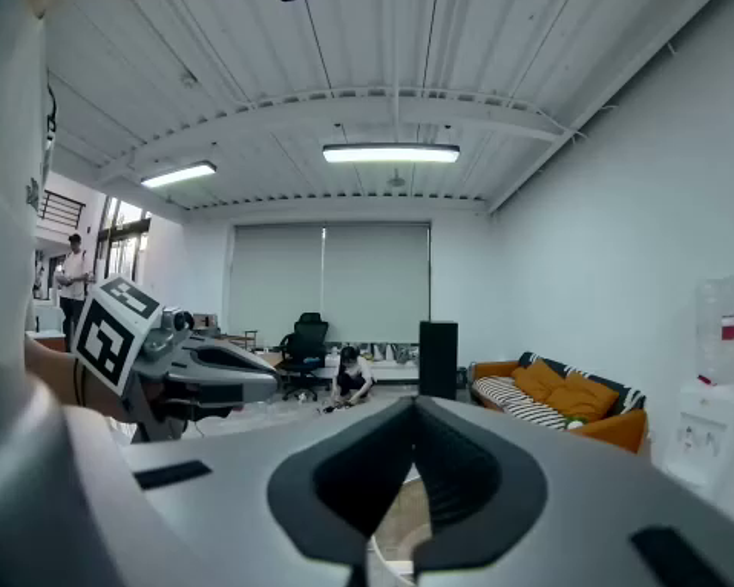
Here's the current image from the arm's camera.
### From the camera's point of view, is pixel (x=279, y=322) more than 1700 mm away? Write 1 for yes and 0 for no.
1

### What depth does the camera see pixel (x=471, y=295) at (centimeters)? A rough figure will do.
About 346 cm

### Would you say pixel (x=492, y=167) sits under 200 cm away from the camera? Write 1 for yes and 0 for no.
0

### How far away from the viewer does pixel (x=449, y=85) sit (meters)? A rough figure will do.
About 1.37 m

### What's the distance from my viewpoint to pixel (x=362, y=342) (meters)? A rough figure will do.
About 3.85 m

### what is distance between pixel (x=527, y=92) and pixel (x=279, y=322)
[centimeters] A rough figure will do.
About 452 cm

